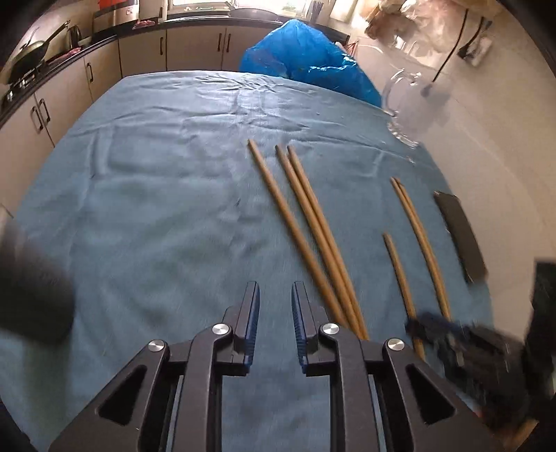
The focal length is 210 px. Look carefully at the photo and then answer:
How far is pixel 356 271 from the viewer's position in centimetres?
17.9

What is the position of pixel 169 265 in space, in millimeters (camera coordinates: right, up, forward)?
(-81, -25, 145)

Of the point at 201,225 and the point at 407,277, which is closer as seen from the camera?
the point at 201,225

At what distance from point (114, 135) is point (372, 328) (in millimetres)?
362

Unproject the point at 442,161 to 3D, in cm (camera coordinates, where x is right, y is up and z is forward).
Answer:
(45.1, 19.5, 42.8)

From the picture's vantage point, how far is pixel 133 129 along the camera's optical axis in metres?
0.208

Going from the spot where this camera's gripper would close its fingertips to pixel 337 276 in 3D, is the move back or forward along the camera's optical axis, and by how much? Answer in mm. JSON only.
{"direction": "forward", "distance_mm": 39}

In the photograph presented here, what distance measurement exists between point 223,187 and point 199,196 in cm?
2.4

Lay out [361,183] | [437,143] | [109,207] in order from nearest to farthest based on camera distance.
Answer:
1. [109,207]
2. [361,183]
3. [437,143]

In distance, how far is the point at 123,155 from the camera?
184 mm

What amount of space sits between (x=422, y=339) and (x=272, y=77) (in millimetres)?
488

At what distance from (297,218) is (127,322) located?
0.166 meters

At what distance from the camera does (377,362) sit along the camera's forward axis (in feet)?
0.205

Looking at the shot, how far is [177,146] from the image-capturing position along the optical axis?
20.6 centimetres

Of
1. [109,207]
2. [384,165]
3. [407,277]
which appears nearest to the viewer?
[109,207]

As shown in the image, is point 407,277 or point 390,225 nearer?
point 407,277

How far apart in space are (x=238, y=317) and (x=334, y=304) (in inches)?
3.79

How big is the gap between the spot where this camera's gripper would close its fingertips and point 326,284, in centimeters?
5.4

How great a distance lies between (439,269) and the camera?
205mm

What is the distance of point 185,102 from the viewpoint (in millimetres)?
256

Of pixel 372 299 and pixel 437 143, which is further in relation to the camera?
pixel 437 143

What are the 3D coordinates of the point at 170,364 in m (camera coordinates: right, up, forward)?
(-0.039, -0.049, 0.061)

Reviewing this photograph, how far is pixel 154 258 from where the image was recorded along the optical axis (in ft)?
0.472

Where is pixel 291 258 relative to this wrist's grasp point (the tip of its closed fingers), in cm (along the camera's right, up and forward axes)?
(1.2, 1.4, 4.1)

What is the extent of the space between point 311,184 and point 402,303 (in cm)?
15.4

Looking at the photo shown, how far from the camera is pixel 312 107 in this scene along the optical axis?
31.9cm

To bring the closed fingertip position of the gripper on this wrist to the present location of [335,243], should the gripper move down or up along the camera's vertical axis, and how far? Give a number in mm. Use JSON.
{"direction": "up", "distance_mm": 25}
